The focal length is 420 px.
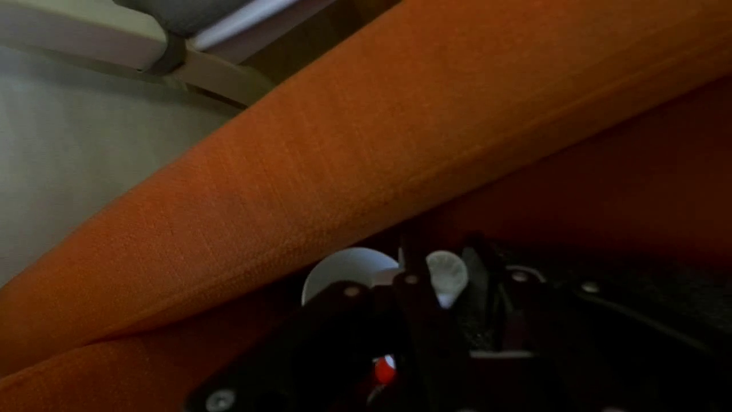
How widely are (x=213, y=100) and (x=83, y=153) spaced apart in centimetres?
24.6

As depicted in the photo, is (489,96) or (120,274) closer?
(489,96)

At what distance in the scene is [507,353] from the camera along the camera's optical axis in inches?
3.84

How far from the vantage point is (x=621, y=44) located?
0.152 m

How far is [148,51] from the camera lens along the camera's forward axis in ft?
1.458

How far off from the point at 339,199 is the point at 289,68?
566 millimetres

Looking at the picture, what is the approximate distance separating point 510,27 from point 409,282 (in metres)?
0.109

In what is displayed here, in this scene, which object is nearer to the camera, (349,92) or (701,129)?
(349,92)

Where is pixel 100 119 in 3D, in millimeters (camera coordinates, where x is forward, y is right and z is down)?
(528, -336, -112)

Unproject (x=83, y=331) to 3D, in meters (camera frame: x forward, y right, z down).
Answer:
(0.279, -0.189, 0.082)

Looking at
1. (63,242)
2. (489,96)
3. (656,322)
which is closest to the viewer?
(656,322)

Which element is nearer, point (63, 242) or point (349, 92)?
point (349, 92)

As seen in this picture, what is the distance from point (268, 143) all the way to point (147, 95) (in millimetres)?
494

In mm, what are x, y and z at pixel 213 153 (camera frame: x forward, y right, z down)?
(220, -81, -29)

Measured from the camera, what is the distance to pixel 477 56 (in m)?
0.168

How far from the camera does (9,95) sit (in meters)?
0.451

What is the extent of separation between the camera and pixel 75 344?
0.284 metres

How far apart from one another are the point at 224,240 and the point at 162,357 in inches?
4.64

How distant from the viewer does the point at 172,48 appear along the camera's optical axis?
45.8 cm

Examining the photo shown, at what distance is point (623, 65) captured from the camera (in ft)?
0.508

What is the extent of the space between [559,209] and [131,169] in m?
0.504

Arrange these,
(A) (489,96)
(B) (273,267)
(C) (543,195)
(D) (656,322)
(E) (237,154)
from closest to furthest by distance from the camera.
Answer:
(D) (656,322) → (A) (489,96) → (E) (237,154) → (B) (273,267) → (C) (543,195)

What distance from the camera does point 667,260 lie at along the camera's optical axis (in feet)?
0.961
